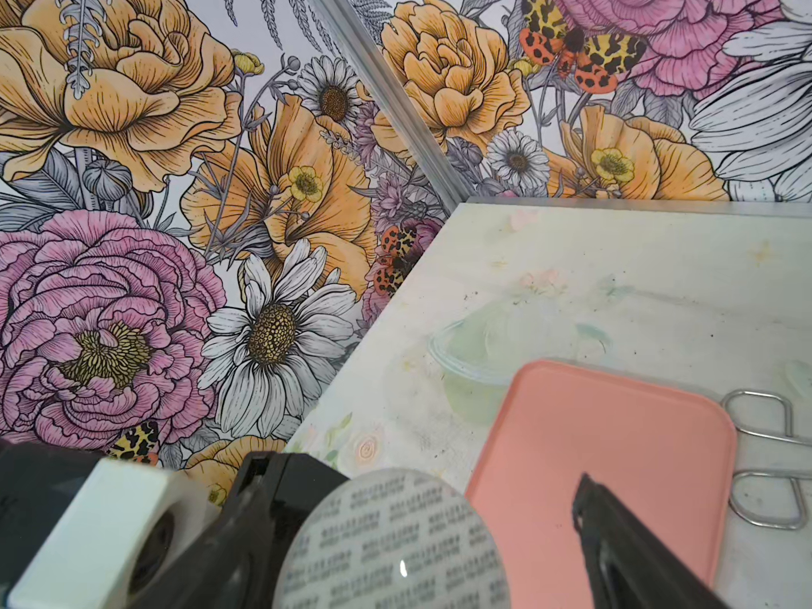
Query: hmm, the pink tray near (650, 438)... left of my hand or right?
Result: Right, no doubt.
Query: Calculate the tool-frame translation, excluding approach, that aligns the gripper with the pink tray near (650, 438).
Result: Move 216 millimetres to the right and 205 millimetres down.
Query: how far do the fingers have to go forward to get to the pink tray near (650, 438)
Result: 208 millimetres along the approach axis.
